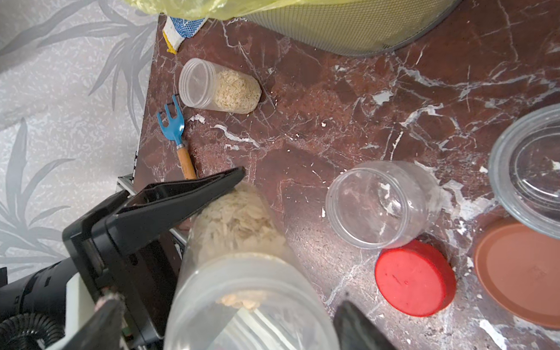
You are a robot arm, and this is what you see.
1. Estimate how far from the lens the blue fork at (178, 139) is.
Roughly 56.9 centimetres from the viewpoint.
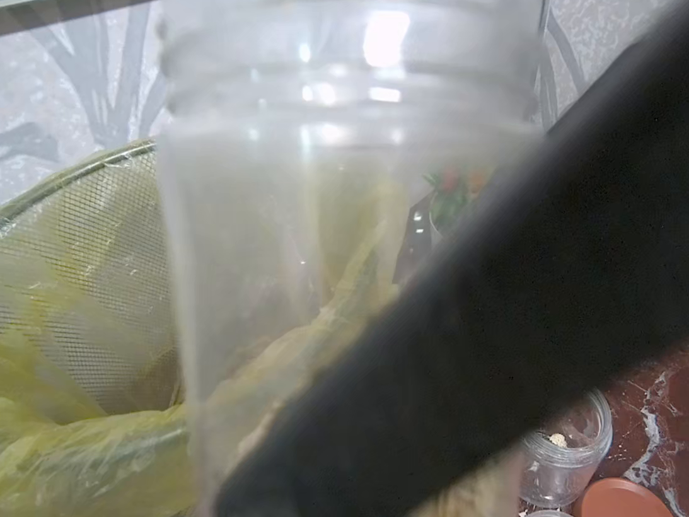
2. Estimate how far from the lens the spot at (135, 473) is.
Roughly 15.4 centimetres from the viewpoint.
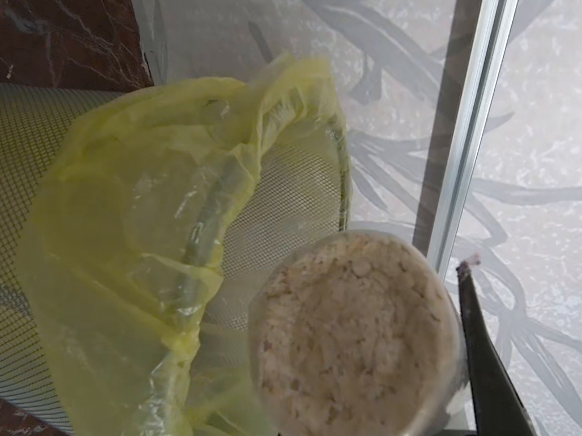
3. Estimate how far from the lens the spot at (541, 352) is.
Roughly 52.6 centimetres from the viewpoint.
